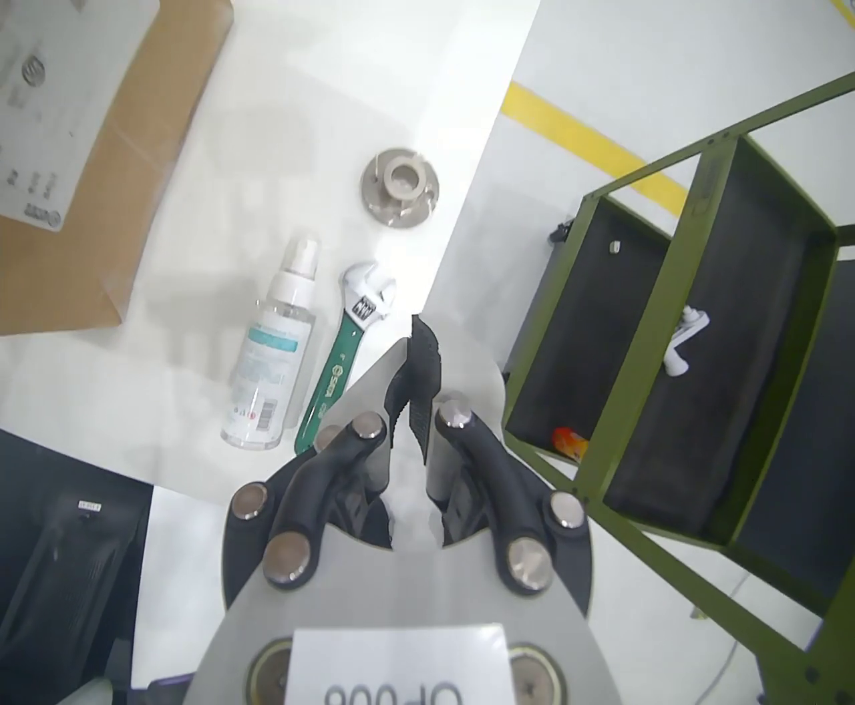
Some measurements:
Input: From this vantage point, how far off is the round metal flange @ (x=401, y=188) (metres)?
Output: 0.218 m
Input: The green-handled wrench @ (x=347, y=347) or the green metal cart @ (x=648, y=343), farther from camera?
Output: The green metal cart
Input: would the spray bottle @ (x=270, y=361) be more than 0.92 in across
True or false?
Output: True
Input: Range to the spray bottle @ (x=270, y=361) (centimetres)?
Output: 19.9 cm
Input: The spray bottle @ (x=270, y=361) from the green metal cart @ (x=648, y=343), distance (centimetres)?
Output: 53.7 cm
